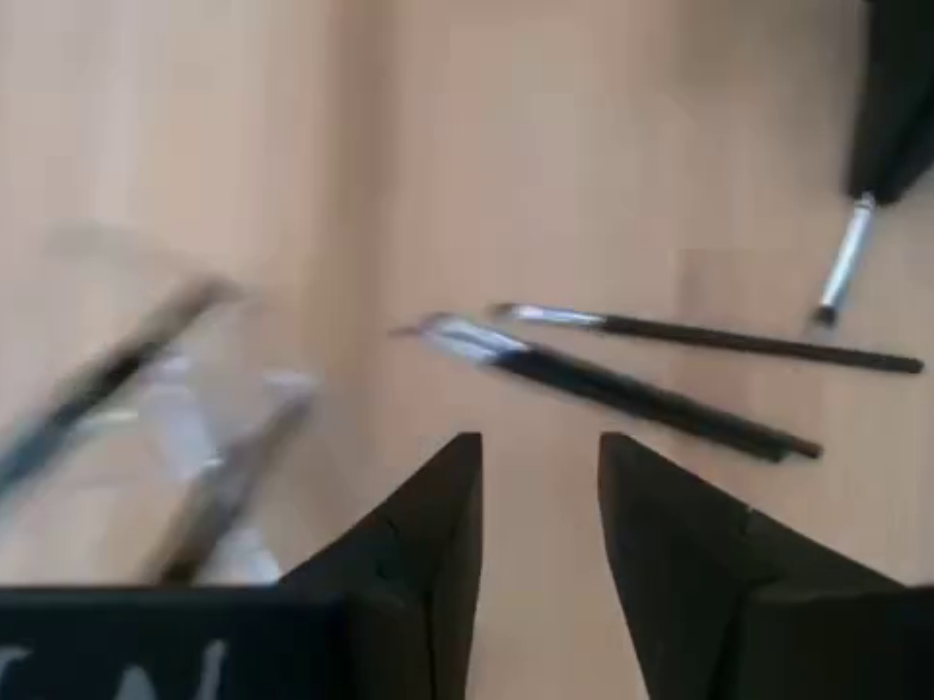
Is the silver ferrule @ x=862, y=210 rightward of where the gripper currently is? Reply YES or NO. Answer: YES
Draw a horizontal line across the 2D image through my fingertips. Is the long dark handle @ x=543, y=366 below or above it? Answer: above
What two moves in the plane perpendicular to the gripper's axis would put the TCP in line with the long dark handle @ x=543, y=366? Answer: 1.1 cm right, then 2.7 cm down
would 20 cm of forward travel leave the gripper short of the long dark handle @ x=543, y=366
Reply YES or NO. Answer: NO
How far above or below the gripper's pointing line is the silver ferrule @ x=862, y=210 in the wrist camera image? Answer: 2.9 cm up
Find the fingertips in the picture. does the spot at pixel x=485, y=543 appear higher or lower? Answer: lower
